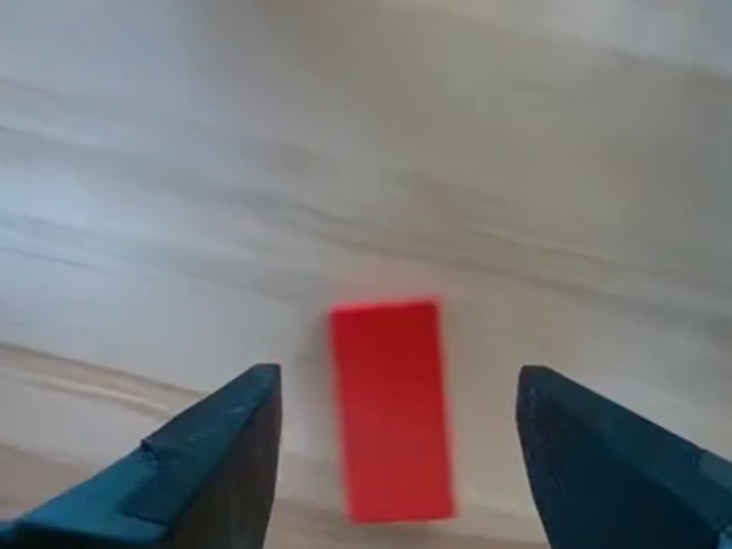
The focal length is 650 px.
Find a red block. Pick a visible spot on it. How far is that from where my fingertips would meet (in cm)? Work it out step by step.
Where the fingertips would meet: at (411, 398), depth ≈ 11.0 cm
Red block: at (383, 336), depth ≈ 18.6 cm
Ahead = object depth - fingertip depth = 18.6 - 11.0 = 7.6 cm
Right of the fingertips ≈ -0.1 cm
Down from the fingertips ≈ -0.5 cm
Straight-line distance = √(ahead² + right² + down²) = √(7.6² + (-0.1)² + (-0.5)²) = 7.6 cm
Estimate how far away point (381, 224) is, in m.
0.191
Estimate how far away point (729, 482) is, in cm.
6.7
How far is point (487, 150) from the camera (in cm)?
18.6
